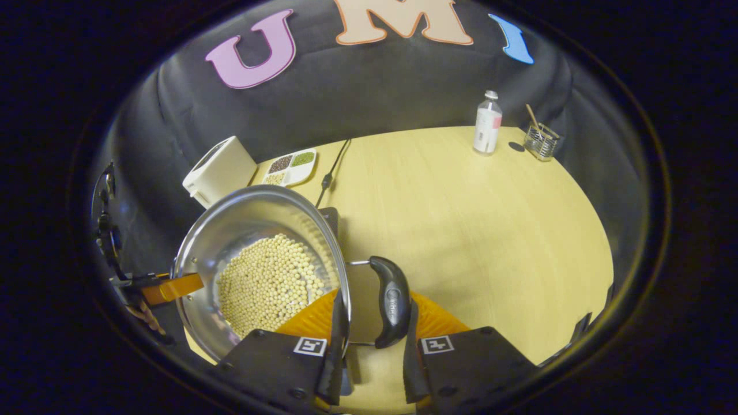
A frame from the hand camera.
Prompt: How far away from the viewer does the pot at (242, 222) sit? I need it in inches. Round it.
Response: 8 in.

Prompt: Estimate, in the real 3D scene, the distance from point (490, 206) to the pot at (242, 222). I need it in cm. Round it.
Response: 42 cm.

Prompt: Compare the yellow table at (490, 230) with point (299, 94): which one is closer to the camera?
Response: The yellow table at (490, 230).

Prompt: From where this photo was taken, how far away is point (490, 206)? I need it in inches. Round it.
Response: 12 in.

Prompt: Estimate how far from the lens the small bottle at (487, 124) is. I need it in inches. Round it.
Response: 12 in.

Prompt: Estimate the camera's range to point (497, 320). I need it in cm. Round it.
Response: 18 cm.

